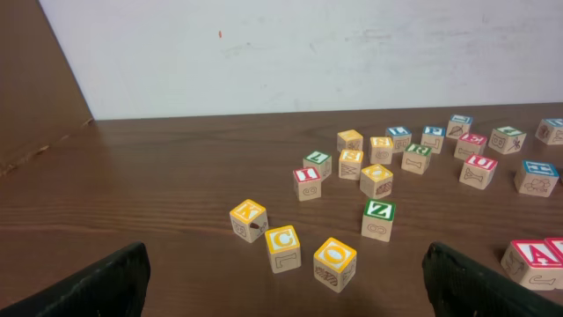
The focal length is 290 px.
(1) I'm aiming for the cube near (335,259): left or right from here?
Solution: right
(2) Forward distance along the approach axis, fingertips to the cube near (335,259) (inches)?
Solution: approx. 4.6 in
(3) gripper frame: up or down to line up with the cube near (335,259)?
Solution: down
